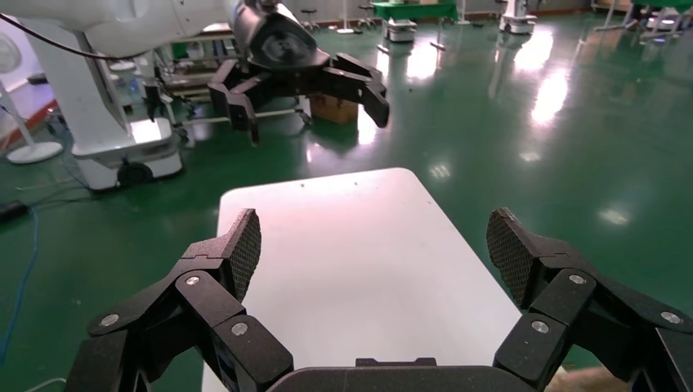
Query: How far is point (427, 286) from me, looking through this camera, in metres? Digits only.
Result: 0.74
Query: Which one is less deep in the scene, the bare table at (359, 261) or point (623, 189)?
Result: bare table at (359, 261)
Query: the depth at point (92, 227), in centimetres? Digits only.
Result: 214
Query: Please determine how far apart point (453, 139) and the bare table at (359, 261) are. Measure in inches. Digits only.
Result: 99
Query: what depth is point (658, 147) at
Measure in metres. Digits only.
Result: 2.89
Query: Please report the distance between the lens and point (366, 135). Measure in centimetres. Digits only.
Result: 313
